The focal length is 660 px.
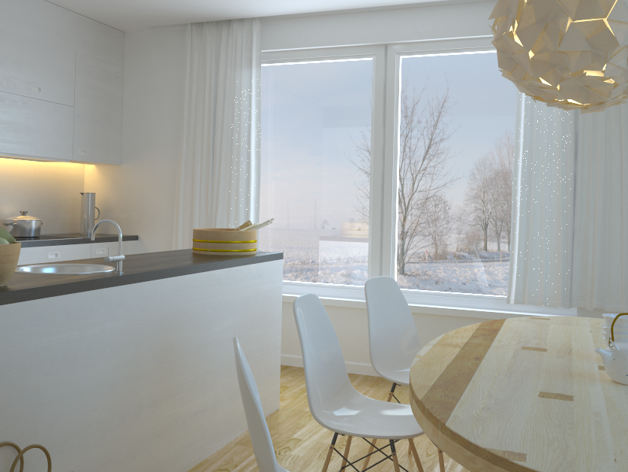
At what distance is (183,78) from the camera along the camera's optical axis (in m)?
5.40

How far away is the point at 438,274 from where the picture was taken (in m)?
4.87

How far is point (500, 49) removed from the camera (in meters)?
2.26

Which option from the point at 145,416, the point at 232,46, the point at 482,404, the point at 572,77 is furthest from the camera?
the point at 232,46

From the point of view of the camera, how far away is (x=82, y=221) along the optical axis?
5604 mm

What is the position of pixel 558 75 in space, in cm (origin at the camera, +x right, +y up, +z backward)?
(79, 52, -212)

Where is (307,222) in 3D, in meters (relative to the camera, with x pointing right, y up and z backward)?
(-0.05, 0.10, -5.22)

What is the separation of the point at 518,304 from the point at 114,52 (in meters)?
3.83

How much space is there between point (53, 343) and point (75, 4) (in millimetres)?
3471

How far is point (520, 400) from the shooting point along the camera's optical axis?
183 centimetres

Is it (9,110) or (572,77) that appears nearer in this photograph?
(572,77)

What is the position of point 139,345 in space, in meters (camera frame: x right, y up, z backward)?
(-0.71, -0.44, -2.74)

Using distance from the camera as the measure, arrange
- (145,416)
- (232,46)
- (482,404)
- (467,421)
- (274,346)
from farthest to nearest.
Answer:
(232,46) > (274,346) > (145,416) > (482,404) > (467,421)

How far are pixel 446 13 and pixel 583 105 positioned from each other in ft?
8.72

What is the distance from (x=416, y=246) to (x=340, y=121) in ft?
3.69

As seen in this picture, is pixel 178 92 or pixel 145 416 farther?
pixel 178 92

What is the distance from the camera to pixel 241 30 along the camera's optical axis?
205 inches

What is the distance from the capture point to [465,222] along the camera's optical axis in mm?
4782

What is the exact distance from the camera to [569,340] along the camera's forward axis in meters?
2.69

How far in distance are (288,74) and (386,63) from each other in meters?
0.79

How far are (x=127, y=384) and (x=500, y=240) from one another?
9.63 ft

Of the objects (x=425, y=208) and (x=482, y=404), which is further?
(x=425, y=208)

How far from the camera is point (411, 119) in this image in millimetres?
4894
